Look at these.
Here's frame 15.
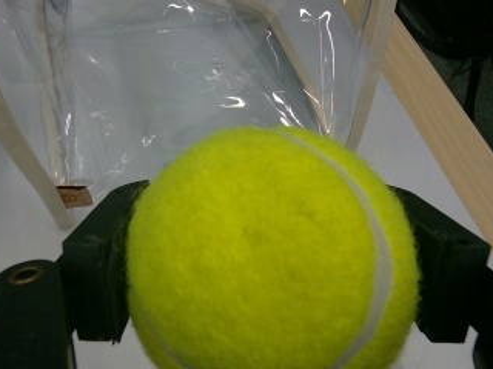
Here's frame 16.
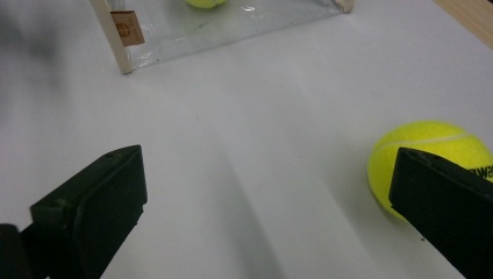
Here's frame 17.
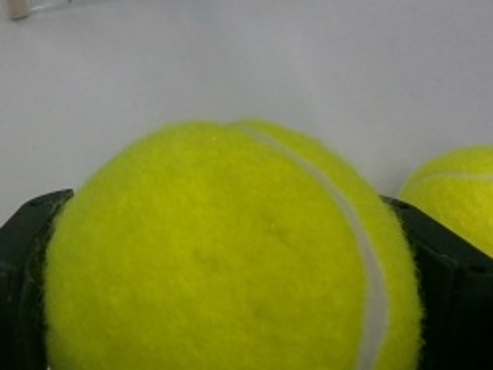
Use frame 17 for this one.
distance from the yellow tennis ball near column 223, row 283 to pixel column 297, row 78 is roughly 20.7 centimeters
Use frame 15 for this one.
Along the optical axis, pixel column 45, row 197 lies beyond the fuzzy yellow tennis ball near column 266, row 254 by 13.7 centimeters.
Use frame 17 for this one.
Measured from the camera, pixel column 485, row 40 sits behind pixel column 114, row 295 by 23.5 centimeters.
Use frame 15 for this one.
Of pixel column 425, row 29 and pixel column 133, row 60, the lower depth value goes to pixel column 133, row 60.
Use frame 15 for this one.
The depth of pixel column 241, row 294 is 6.0 centimeters.
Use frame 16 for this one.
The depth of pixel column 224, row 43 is 25.4 centimeters.
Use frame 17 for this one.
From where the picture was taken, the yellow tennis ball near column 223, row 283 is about 6.2 centimeters away.
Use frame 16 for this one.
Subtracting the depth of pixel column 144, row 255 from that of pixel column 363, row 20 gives 10.7 centimeters.
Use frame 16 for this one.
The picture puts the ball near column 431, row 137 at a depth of 14.1 centimeters.
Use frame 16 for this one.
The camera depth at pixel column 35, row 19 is 26.8 centimeters.
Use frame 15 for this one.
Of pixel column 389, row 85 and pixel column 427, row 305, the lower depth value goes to pixel column 427, row 305.
